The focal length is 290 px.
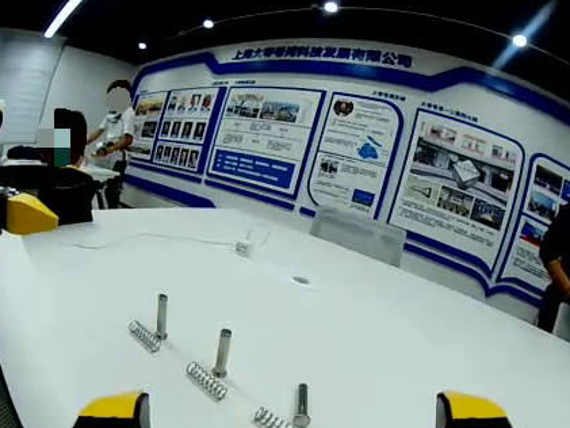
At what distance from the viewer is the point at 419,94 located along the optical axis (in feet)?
6.774

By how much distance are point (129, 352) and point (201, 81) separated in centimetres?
366.5

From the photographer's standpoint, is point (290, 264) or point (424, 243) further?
point (424, 243)

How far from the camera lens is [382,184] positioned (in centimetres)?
221.8

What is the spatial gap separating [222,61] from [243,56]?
1.013 feet

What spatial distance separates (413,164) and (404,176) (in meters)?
0.129

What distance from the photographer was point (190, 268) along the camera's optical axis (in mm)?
547

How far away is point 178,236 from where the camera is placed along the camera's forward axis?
750 mm

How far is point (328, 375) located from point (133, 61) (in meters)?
5.543

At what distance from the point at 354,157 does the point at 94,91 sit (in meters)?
4.248

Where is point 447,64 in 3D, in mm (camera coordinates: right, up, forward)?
(1350, 1365, 1935)

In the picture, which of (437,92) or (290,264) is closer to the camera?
(290,264)

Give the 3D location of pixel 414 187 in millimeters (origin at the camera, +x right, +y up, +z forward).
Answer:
(1012, 237, 2084)

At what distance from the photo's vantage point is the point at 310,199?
2534 mm

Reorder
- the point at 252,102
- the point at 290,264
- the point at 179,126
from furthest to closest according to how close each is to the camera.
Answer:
the point at 179,126, the point at 252,102, the point at 290,264

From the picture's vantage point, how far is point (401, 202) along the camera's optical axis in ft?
7.018

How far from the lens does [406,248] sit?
6.918 feet

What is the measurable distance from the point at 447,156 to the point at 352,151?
0.791 m

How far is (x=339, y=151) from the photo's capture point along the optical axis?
240.7 centimetres

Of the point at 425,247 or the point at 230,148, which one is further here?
the point at 230,148

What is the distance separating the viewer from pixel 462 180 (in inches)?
74.58

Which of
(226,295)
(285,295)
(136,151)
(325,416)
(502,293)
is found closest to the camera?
(325,416)

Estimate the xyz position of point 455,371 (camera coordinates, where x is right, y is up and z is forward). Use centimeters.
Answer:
(29.0, -25.4, 36.3)
